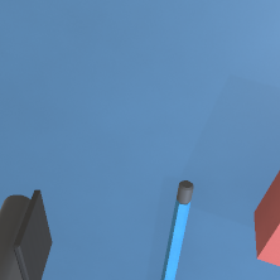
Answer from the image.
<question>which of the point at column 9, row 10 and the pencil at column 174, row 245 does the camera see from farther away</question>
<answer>the pencil at column 174, row 245</answer>
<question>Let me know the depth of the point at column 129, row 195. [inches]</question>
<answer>10.7 inches</answer>
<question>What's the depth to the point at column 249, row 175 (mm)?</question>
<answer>253 millimetres</answer>
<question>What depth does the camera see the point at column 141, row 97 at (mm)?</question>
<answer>237 millimetres</answer>
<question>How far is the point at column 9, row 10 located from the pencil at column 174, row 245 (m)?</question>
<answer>0.150 metres</answer>
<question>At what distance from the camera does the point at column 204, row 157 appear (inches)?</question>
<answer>9.9 inches</answer>
